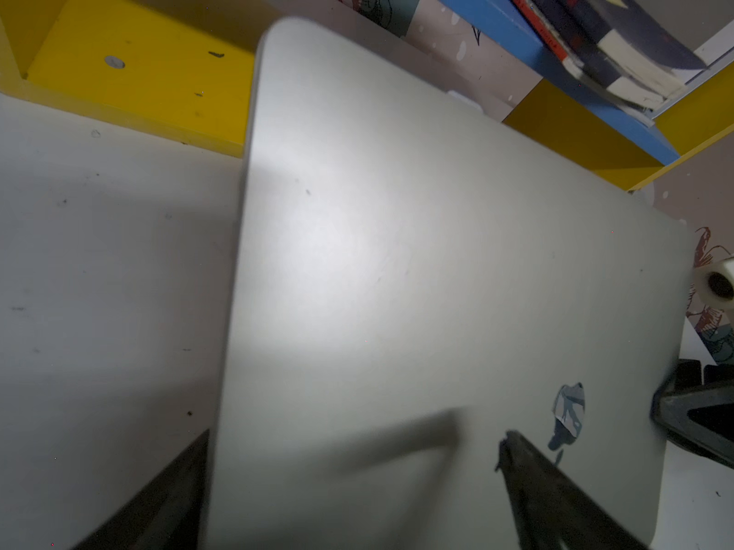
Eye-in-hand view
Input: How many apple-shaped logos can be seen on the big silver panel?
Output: Just one.
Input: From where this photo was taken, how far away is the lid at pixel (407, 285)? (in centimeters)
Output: 9.0
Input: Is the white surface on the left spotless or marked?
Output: It is marked with small dark specks and scuffs.
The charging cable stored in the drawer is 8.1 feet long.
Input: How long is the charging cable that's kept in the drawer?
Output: The charging cable is 8.1 feet long.
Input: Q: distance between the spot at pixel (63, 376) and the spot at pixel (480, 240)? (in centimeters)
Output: 16.7
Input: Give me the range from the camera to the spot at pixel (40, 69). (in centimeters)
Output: 16.3
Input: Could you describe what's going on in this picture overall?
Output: A large silver laptop with a shiny logo fills most of the view, above a white surface. Behind it are yellow and blue shelf parts with some books at the top right. Dark gripper parts show at the edges, and a pale roll with a dark center sits on the right.
